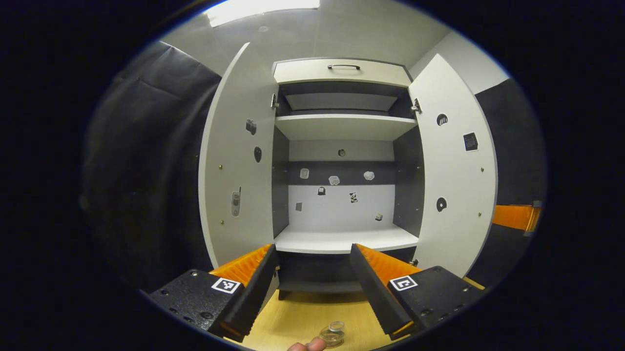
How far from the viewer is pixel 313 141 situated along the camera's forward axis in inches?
26.74

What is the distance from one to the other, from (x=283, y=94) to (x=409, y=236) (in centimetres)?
74.0

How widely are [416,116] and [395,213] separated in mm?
461

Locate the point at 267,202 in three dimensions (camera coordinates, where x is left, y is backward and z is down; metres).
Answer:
(0.114, -0.394, 0.074)

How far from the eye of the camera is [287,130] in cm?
55.7

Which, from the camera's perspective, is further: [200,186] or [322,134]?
[322,134]

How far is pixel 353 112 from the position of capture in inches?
26.27

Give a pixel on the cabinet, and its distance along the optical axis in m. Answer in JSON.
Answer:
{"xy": [342, 170], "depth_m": 0.661}

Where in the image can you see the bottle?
(334,334)

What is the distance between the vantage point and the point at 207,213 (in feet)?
0.575

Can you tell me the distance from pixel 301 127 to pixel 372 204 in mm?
470

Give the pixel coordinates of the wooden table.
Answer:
[302, 317]

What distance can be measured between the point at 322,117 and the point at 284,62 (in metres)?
0.310

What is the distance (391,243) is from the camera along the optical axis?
0.392 metres

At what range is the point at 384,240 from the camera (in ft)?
1.404

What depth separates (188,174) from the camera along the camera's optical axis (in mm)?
582

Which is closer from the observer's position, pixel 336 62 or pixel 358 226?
pixel 336 62

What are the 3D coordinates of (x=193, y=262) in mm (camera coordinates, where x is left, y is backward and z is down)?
(639, -537, 519)

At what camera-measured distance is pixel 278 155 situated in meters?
0.526

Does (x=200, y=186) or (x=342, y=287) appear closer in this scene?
(x=200, y=186)
